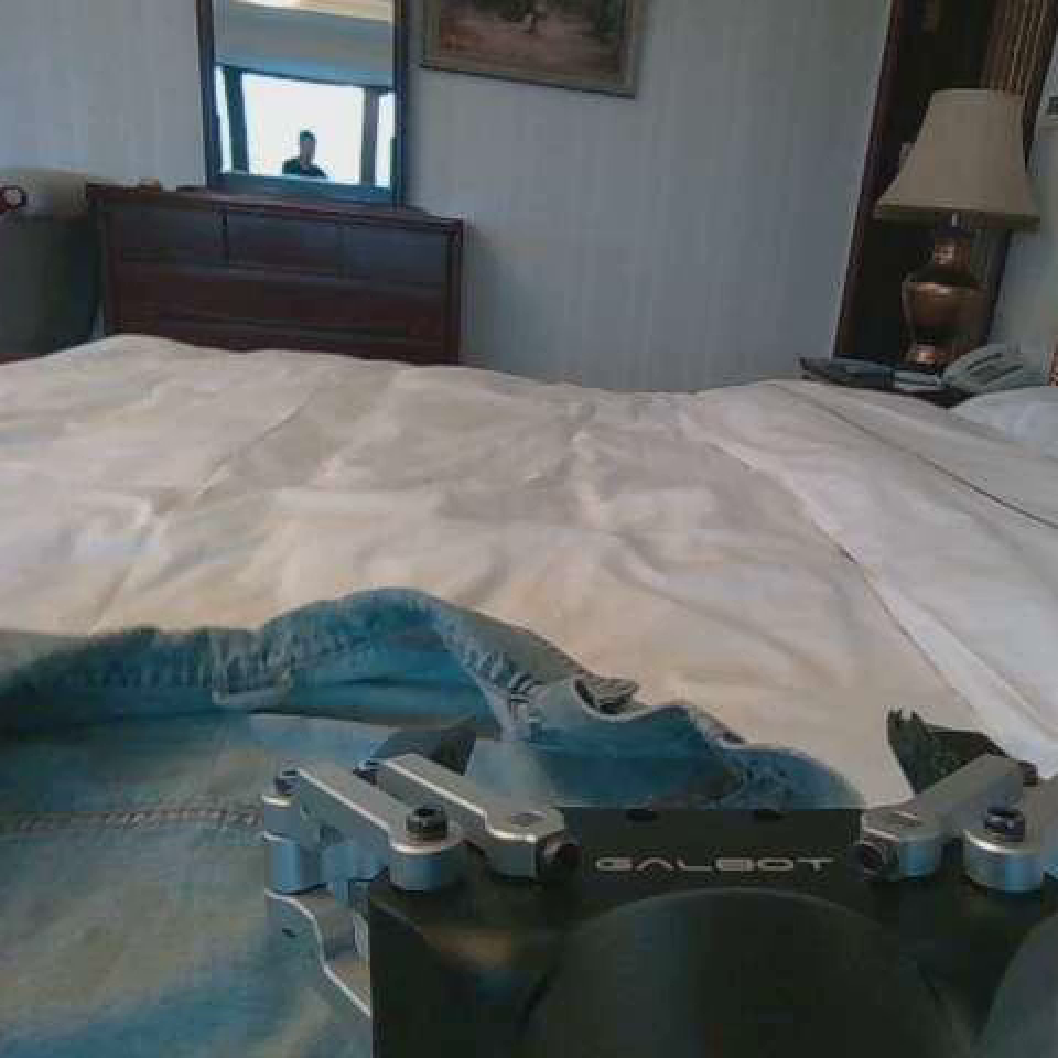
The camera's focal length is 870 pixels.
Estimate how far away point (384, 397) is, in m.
1.294
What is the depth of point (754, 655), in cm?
61.4
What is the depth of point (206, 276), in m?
2.829
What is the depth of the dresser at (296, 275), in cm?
277.2
